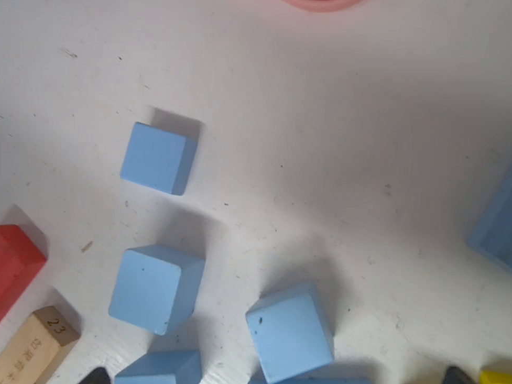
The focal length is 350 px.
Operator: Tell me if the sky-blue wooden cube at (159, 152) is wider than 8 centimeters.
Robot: no
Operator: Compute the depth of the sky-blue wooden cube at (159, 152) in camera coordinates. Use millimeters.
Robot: Looks like 179 millimeters.
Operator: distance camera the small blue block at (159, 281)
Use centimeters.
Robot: Close to 15.9 centimeters.
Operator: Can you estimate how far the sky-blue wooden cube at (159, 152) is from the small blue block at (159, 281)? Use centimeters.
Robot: Close to 6.0 centimeters.
